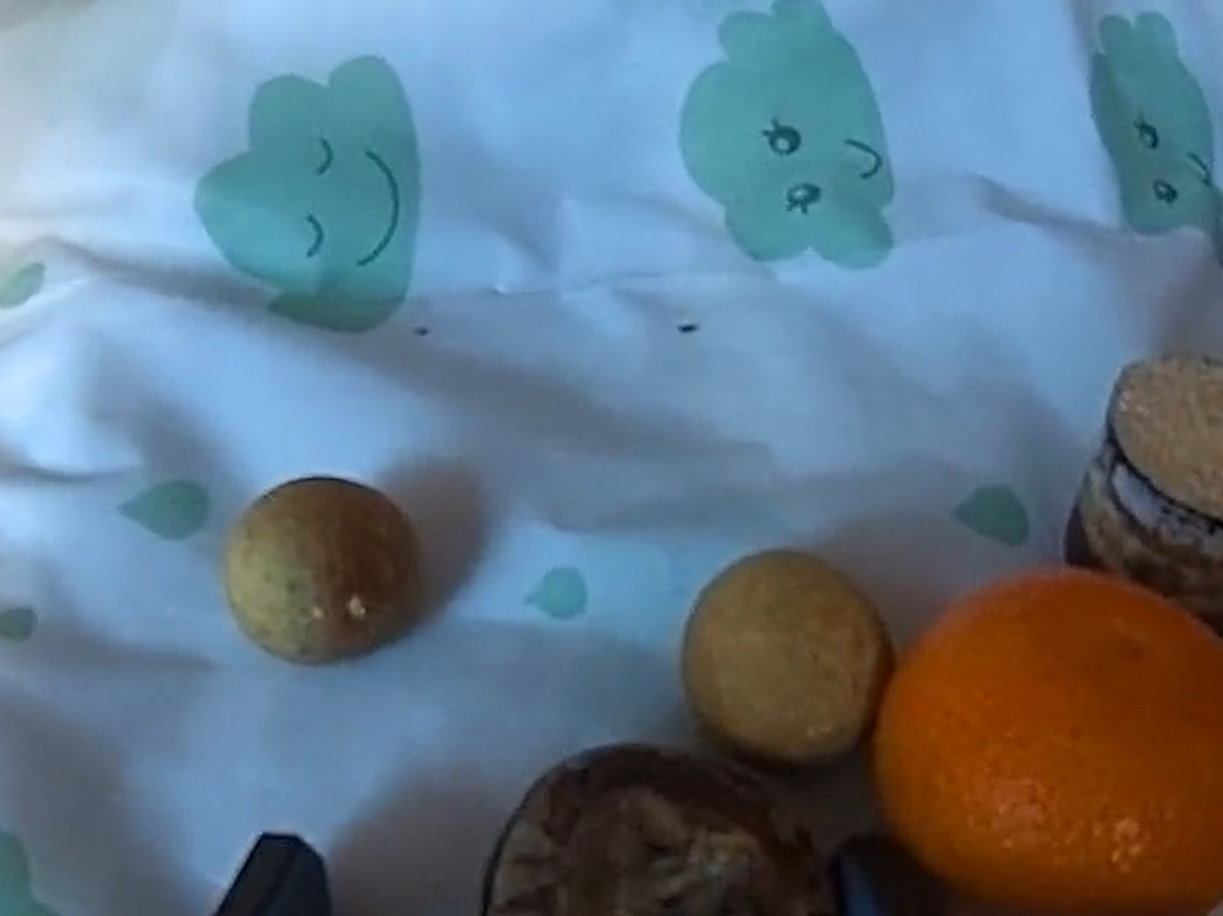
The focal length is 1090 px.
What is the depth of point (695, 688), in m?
0.126
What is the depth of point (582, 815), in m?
0.111
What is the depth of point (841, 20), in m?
0.202
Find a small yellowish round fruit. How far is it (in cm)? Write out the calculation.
Pixel: (321, 553)
Edge pixels: (222, 570), (419, 570)
Apparent span = 419 - 222 = 197 px
Real span ≈ 2.5 cm
Depth = focal length × real span / apparent span = 1090 × 2.5 / 197 = 13.8 cm
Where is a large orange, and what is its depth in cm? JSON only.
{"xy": [1069, 737], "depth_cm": 9.8}
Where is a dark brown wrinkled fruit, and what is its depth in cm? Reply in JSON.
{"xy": [656, 913], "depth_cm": 10.1}
